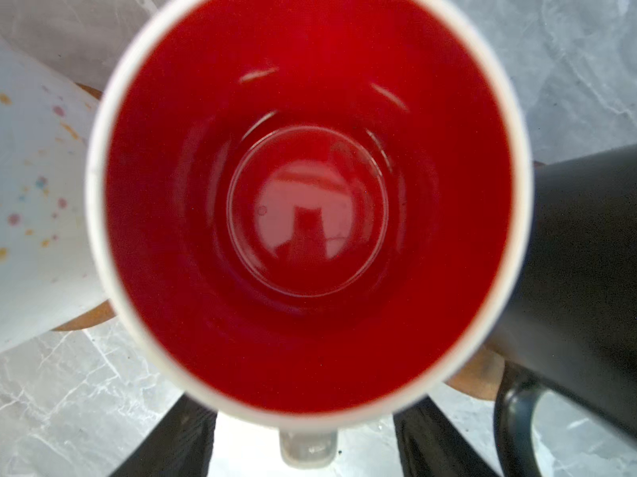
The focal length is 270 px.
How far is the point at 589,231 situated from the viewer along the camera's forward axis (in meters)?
0.064

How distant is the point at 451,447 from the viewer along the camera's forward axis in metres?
0.064

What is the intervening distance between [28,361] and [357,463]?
0.590 feet

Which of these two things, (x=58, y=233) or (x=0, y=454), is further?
(x=0, y=454)

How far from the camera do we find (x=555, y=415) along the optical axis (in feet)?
0.489

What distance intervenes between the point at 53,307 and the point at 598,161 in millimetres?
151

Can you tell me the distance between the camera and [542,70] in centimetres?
14.1

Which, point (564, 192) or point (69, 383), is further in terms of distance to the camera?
point (69, 383)

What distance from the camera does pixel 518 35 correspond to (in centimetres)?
13.9

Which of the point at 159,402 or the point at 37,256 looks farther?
the point at 159,402

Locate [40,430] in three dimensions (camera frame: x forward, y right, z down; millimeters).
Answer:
(137, -146, 94)

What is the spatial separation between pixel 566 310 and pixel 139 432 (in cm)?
18.8

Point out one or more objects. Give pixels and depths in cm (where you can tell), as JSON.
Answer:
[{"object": "red-lined mug", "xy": [308, 207]}, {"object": "black mug", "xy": [617, 268], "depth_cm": 5.7}]

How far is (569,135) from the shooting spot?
14.3 centimetres

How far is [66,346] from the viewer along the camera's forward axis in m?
0.136

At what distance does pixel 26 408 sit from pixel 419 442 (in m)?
0.193

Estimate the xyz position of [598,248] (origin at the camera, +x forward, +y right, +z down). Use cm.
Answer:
(6.1, 6.2, 0.2)

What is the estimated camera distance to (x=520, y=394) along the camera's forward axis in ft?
0.365
